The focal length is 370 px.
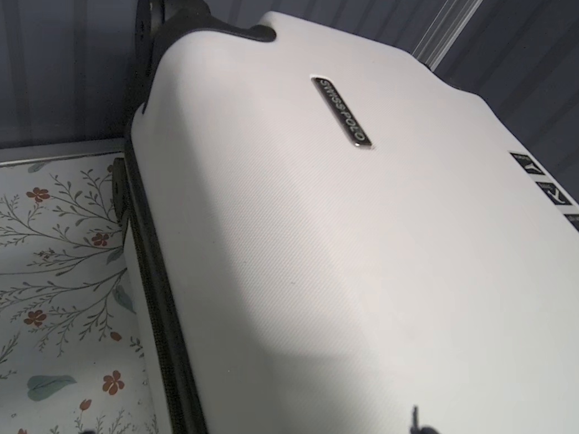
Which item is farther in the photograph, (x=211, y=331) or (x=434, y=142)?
(x=434, y=142)

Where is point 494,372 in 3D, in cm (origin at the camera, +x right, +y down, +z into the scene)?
(7.8, 5.7, 14.9)

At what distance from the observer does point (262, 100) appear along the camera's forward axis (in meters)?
0.191

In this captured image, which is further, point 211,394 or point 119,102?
point 119,102

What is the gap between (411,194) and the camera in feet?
0.653

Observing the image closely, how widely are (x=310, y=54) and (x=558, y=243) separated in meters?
0.186

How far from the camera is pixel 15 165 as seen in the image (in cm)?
36.7

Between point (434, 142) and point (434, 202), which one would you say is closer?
point (434, 202)

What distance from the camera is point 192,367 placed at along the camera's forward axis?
177 mm

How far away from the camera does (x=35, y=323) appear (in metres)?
0.281

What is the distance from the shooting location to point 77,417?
10.05 inches

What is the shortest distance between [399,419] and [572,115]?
0.645 metres

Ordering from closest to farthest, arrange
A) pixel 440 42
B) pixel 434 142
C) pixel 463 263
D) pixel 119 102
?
1. pixel 463 263
2. pixel 434 142
3. pixel 119 102
4. pixel 440 42

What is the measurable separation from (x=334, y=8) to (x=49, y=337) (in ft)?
1.663

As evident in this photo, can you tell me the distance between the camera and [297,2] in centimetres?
49.0

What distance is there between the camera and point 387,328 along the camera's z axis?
0.137 meters

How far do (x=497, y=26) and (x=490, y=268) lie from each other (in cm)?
60.8

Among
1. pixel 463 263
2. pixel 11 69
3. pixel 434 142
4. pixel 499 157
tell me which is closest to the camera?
pixel 463 263

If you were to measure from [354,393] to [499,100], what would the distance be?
2.228 feet

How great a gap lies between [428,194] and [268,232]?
10.1cm

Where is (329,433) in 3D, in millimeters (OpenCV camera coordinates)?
(12, 66, 119)

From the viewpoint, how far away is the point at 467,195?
22.5 cm

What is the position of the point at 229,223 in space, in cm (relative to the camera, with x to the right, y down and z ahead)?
(-2.6, 0.3, 15.7)
